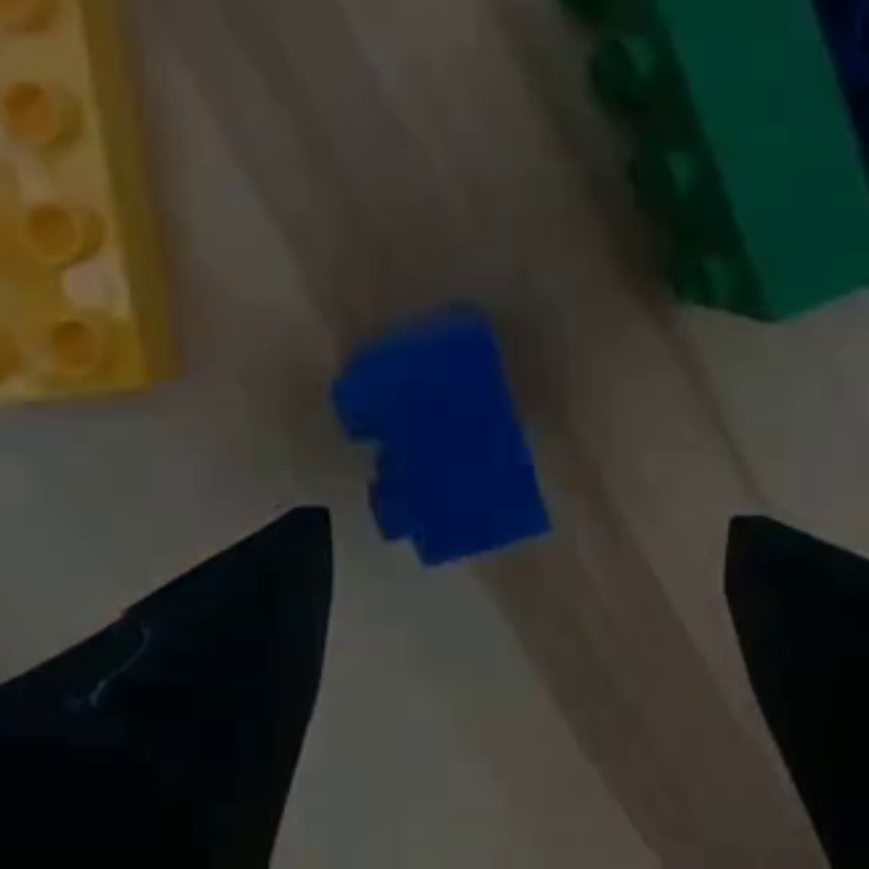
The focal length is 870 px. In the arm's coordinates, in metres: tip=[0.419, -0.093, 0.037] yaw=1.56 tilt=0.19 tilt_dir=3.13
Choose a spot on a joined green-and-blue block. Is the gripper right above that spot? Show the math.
Joined green-and-blue block: at (809, 86)
Spot straight below the gripper: (531, 509)
Error right in the image ≈ 0.035 m
Error up in the image ≈ 0.057 m
Image right, in the arm's axes = (cos(yaw), sin(yaw)) = (cos(1.56), sin(1.56)) = (0.011, 1.000)
Image up, in the arm's axes = (-sin(yaw), cos(yaw)) = (-1.000, 0.011)
Move = error right · image right + error up · image up = 0.035 · (0.011, 1.000) + 0.057 · (-1.000, 0.011) = (-0.057, 0.036) m
Target = tip + move = (0.419, -0.093) + (-0.057, 0.036) = (0.362, -0.057) m
Distance to move = √((-0.057)² + 0.036²) = 0.067 m
Lined up (within 0.02 m)? 0.067 ≥ 0.02, so no
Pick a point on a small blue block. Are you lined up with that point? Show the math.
Small blue block: at (445, 431)
Spot straight below the gripper: (531, 509)
Error right in the image ≈ -0.013 m
Error up in the image ≈ 0.011 m
Image right, in the arm's axes = (cos(yaw), sin(yaw)) = (cos(1.56), sin(1.56)) = (0.011, 1.000)
Image up, in the arm's axes = (-sin(yaw), cos(yaw)) = (-1.000, 0.011)
Move = error right · image right + error up · image up = -0.013 · (0.011, 1.000) + 0.011 · (-1.000, 0.011) = (-0.011, -0.013) m
Target = tip + move = (0.419, -0.093) + (-0.011, -0.013) = (0.408, -0.106) m
Distance to move = √((-0.011)² + (-0.013)²) = 0.017 m
Lined up (within 0.02 m)? 0.017 < 0.02, so yes
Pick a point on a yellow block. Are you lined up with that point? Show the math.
Yellow block: at (11, 166)
Spot straight below the gripper: (531, 509)
Error right in the image ≈ -0.075 m
Error up in the image ≈ 0.048 m
Image right, in the arm's axes = (cos(yaw), sin(yaw)) = (cos(1.56), sin(1.56)) = (0.011, 1.000)
Image up, in the arm's axes = (-sin(yaw), cos(yaw)) = (-1.000, 0.011)
Move = error right · image right + error up · image up = -0.075 · (0.011, 1.000) + 0.048 · (-1.000, 0.011) = (-0.049, -0.074) m
Target = tip + move = (0.419, -0.093) + (-0.049, -0.074) = (0.370, -0.167) m
Distance to move = √((-0.049)² + (-0.074)²) = 0.089 m
Lined up (within 0.02 m)? 0.089 ≥ 0.02, so no
